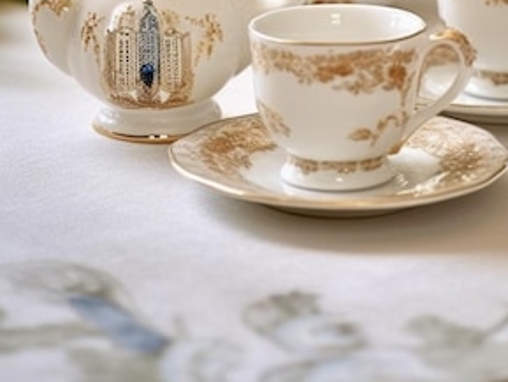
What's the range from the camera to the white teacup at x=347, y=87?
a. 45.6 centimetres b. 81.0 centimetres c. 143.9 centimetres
c.
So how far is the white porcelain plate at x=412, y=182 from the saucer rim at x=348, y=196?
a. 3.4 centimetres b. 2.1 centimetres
a.
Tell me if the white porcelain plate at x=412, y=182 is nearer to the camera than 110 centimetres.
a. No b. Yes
a.
